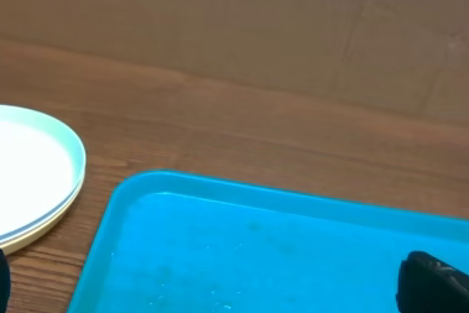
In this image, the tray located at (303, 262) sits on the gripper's right.
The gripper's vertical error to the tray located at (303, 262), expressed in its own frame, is 0.167 meters down.
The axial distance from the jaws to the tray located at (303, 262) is 0.170 meters.
